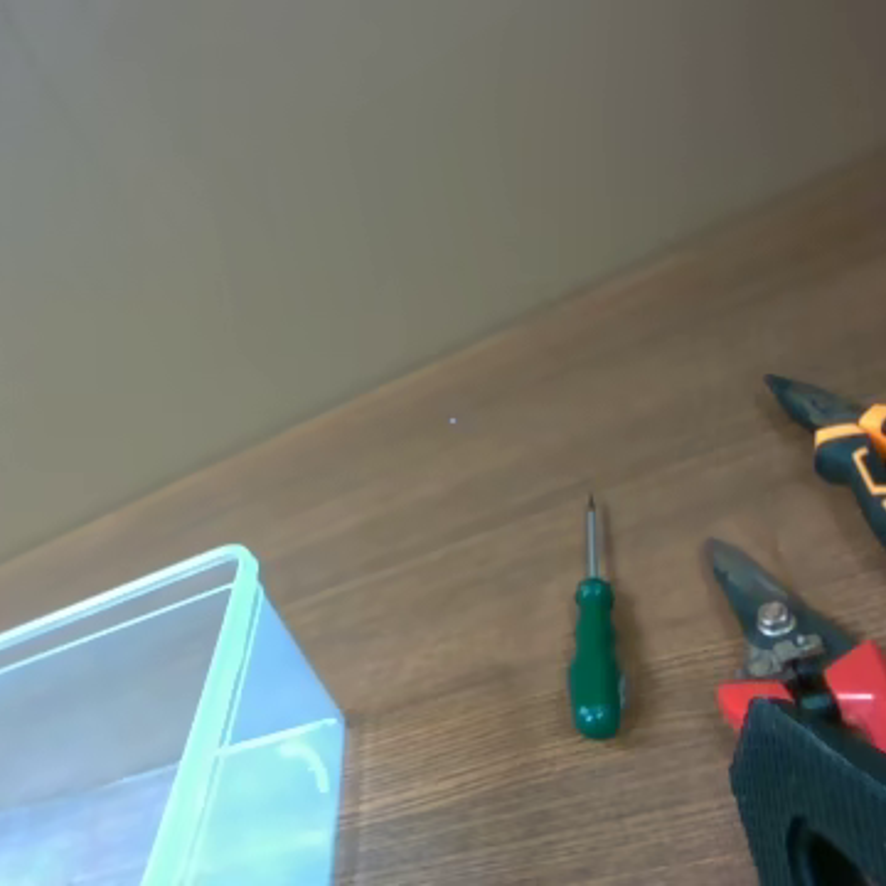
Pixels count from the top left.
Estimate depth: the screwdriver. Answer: 0.282 m
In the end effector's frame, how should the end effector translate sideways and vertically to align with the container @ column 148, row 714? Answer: 0.097 m to the left and 0.202 m down
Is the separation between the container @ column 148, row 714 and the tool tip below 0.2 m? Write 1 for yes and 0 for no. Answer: 0
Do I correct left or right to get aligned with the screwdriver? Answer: Right
